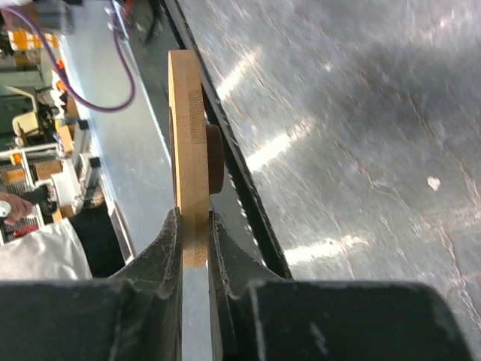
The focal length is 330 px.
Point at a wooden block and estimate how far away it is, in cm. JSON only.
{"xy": [188, 154], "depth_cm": 12.5}
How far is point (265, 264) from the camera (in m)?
0.333
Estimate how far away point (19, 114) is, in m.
5.347
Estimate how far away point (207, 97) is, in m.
0.357
